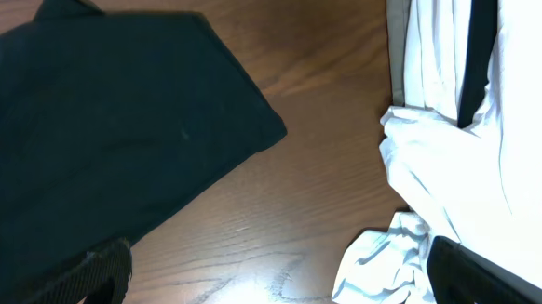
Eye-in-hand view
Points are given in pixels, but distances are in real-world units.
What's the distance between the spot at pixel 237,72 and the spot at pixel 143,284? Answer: approximately 264mm
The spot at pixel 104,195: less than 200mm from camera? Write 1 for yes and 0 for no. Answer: 0
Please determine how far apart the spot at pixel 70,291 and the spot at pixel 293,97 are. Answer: approximately 300mm
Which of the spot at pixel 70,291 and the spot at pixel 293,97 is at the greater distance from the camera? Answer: the spot at pixel 293,97
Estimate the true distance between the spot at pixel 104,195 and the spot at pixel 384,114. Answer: approximately 333mm
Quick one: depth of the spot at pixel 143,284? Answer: approximately 345mm
